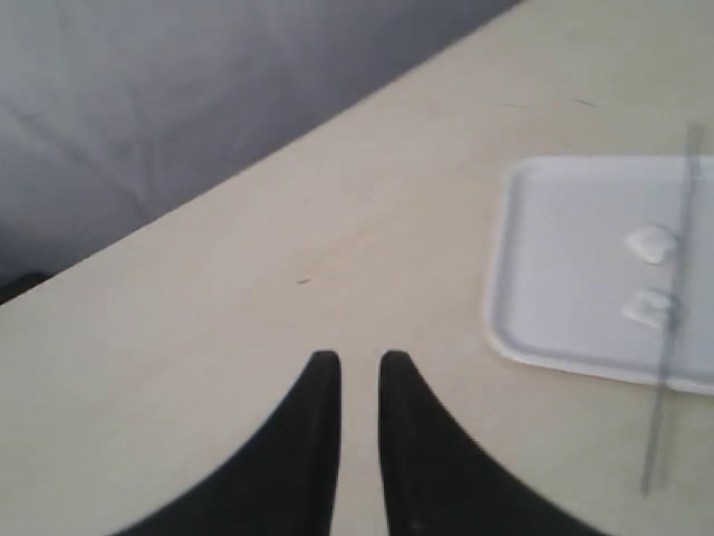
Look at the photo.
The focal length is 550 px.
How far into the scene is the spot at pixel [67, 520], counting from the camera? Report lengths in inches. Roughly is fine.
14

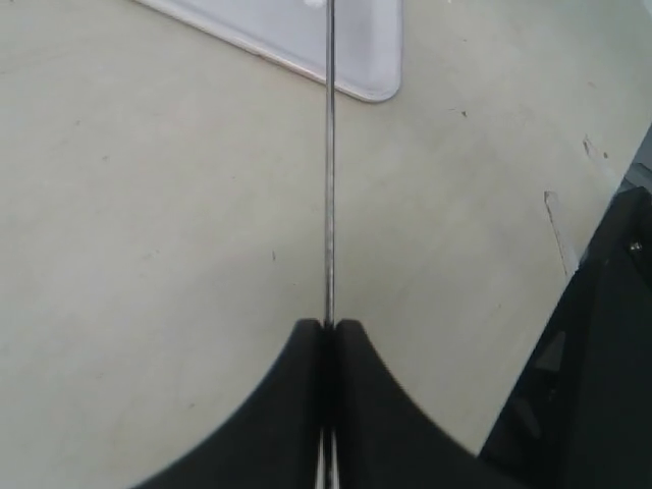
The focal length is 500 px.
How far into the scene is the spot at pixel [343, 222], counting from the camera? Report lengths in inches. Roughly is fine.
11

